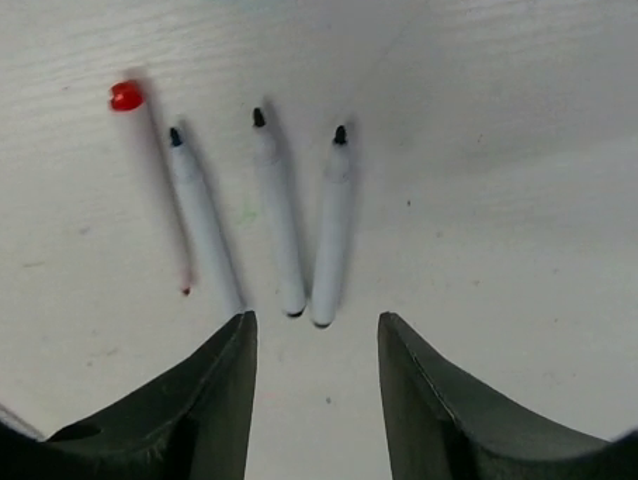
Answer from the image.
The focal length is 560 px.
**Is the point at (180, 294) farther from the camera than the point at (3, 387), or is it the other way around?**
the point at (3, 387)

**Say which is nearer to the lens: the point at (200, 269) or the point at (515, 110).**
the point at (515, 110)

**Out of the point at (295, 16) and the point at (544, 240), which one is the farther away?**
the point at (544, 240)

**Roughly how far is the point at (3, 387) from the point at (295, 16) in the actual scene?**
247 millimeters

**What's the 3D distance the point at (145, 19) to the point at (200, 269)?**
95 millimeters

